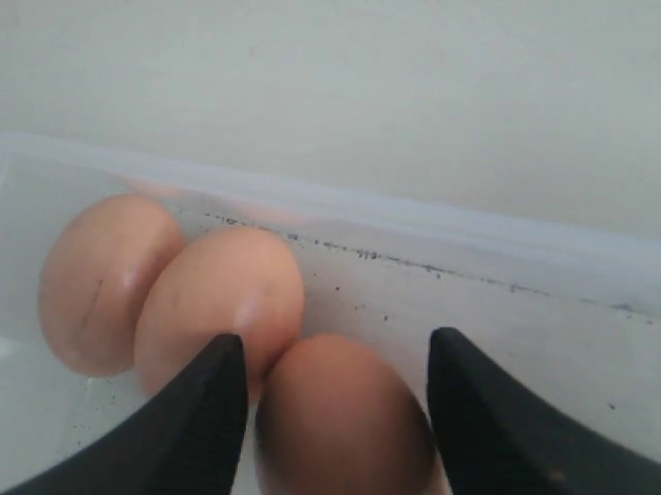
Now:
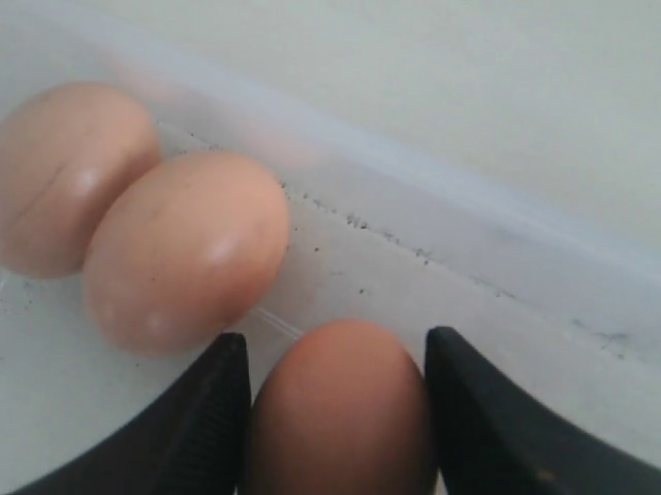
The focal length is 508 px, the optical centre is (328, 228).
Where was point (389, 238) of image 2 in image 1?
[400, 261]
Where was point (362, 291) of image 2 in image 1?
[386, 316]
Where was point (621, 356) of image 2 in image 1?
out of view
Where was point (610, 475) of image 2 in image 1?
on the gripper
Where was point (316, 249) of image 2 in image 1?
[336, 288]
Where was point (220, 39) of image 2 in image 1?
[214, 125]
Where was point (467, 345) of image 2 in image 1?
on the gripper
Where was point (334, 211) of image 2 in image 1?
[345, 250]
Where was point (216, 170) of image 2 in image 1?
[222, 248]
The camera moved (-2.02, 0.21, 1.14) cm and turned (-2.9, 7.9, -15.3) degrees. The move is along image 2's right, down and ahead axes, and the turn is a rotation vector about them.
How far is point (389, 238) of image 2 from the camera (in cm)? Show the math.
Same point in image 1: (400, 261)
Lens distortion: small
With the camera's turn undone = (400, 261) rotated by (2.9, -7.9, 15.3) degrees = (322, 244)
Shift in x = 322 − 389 = -67 px
Pixels from centre = 322 − 328 = -6 px
Depth = (focal length × move right − pixels from centre × move ahead) ÷ shift = (508 × (-2.02) − (-6) × 1.14) ÷ (-67) = (-1026.16 − (-6.84)) ÷ (-67) = -1019.32 ÷ (-67) = 15.2 cm
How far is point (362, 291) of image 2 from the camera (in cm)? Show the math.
Same point in image 1: (386, 316)
Lens distortion: small
With the camera's turn undone = (386, 316) rotated by (2.9, -7.9, 15.3) degrees = (295, 293)
Shift in x = 295 − 362 = -67 px
Pixels from centre = 295 − 328 = -33 px
Depth = (focal length × move right − pixels from centre × move ahead) ÷ shift = (508 × (-2.02) − (-33) × 1.14) ÷ (-67) = (-1026.16 − (-37.62)) ÷ (-67) = -988.54 ÷ (-67) = 14.8 cm
